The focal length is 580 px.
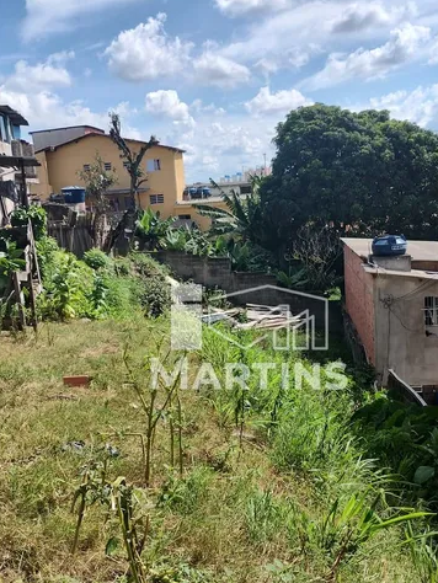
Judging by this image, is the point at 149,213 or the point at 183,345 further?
the point at 149,213

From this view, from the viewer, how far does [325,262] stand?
20.1 meters

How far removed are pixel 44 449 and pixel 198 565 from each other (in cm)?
191

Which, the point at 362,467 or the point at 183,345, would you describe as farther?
the point at 183,345

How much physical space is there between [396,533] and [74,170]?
33.1 metres

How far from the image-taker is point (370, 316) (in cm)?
1299

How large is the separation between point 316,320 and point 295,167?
20.3 feet

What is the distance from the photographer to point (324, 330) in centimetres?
1848

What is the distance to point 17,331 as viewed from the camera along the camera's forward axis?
8.81m

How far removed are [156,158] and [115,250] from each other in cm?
1734

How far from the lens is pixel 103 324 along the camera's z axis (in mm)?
10300

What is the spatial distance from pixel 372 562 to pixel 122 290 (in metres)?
10.9

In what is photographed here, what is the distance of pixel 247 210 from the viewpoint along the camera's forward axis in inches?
894

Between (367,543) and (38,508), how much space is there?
203 centimetres

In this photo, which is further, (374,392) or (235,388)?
(374,392)

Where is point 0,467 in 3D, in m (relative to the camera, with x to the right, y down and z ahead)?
(-1.57, 1.27, 4.16)

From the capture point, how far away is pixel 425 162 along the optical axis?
2112 cm

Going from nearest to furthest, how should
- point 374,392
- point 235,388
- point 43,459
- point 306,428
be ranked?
1. point 43,459
2. point 306,428
3. point 235,388
4. point 374,392

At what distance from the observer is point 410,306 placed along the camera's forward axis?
490 inches

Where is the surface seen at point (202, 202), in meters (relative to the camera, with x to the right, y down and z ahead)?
(-0.89, -4.90, 32.39)

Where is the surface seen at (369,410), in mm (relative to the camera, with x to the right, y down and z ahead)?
(1937, 1524, 7238)

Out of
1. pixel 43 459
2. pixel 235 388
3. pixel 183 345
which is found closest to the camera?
pixel 43 459

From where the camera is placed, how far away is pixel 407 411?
710cm
